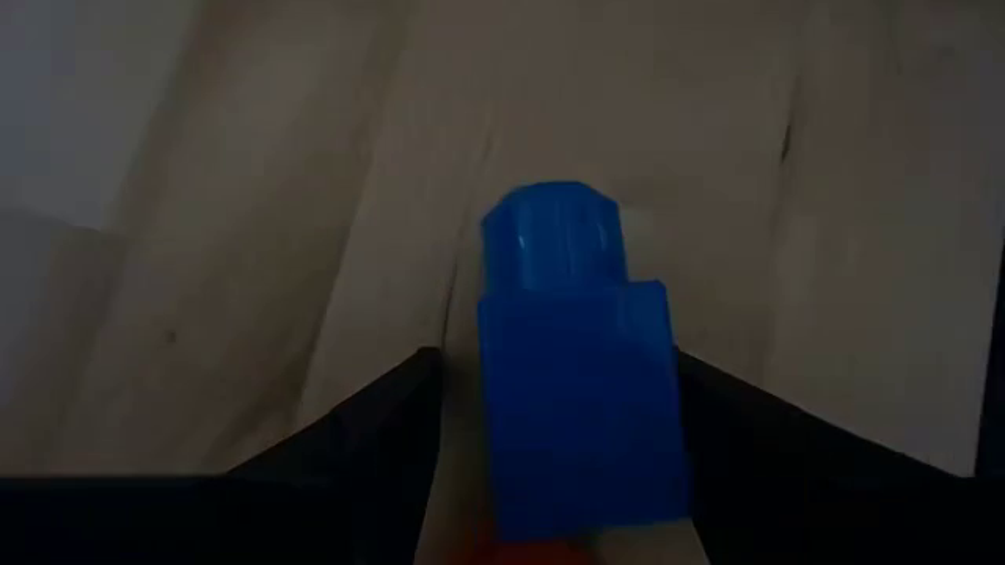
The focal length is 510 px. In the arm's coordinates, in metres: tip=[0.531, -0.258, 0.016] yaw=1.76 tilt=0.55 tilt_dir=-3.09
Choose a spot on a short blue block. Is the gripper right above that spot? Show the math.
Short blue block: pixel (580, 369)
Spot straight below the gripper: (553, 375)
Offset right in the image: about -0.001 m
Offset up in the image: about 0.000 m
Image right, in the arm's axes = (cos(yaw), sin(yaw)) = (cos(1.76), sin(1.76)) = (-0.188, 0.982)
Image up, in the arm's axes = (-sin(yaw), cos(yaw)) = (-0.982, -0.188)
Move = offset right * image right + offset up * image up = -0.001 * (-0.188, 0.982) + 0.000 * (-0.982, -0.188) = (0.000, -0.001) m
Goal = tip + move = (0.531, -0.258) + (0.000, -0.001) = (0.531, -0.259) m
Distance to move = sqrt(0.000^2 + (-0.001)^2) = 0.001 m
Lined up (within 0.02 m)? 0.001 < 0.02, so yes
